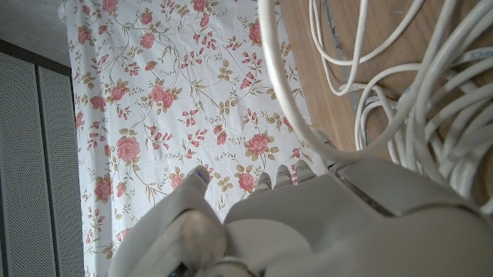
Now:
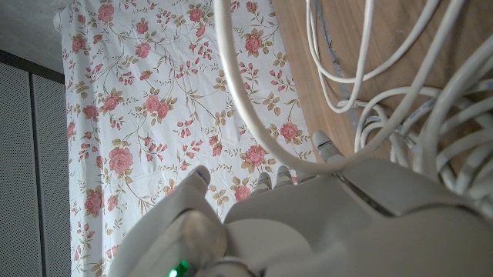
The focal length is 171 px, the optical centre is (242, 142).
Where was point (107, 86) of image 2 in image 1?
[113, 77]
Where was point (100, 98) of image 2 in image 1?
[107, 88]
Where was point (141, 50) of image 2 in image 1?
[145, 40]
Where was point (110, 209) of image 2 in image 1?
[119, 195]
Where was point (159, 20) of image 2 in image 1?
[163, 10]
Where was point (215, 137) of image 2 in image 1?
[219, 126]
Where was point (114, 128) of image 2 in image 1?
[121, 118]
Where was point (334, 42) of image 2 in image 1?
[337, 27]
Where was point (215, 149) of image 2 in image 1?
[219, 138]
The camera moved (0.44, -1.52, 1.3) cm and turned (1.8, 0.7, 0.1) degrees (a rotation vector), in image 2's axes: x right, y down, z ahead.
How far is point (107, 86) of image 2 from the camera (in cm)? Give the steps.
In image 1: (113, 77)
Lens distortion: small
With the camera's turn undone = (113, 77) rotated by (-1.8, -0.7, -0.1) degrees = (111, 83)
Shift in x = 111 - 107 = 4 px, too small to triangulate
Estimated depth: about 63.0 cm
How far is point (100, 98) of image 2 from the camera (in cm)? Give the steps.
In image 1: (107, 88)
Lens distortion: small
With the camera's turn undone = (107, 88) rotated by (-1.8, -0.7, -0.1) degrees = (105, 94)
Shift in x = 105 - 100 = 5 px, too small to triangulate
Estimated depth: about 62.4 cm
